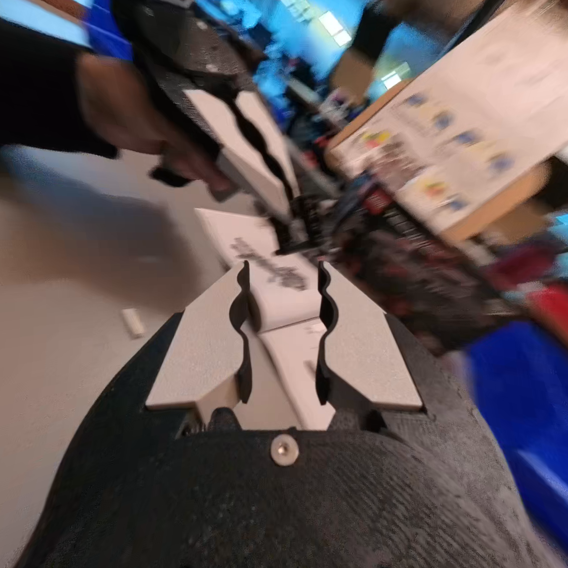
Which sits further from the lens, pixel (129, 97) or pixel (205, 334)?
I'd go with pixel (129, 97).

How far into the scene is pixel (236, 142), counting from the camera?
Close to 157 millimeters.

From where this photo was taken, how far away is pixel (245, 19)?
Estimated at 3739 millimeters.

Which lies at the greater depth: pixel (14, 402) or pixel (90, 322)?
Pixel (90, 322), it's more distant.

what is distance of pixel (17, 463) to the camera
Around 114 millimeters.

